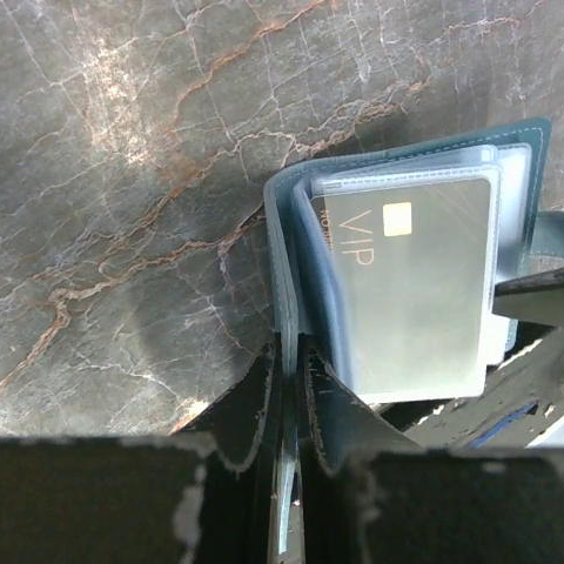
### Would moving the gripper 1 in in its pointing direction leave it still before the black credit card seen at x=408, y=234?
Yep

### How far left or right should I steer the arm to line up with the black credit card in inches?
1.5 to the right

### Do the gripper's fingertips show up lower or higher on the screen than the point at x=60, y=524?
Higher

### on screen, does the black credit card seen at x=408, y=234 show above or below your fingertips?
Above

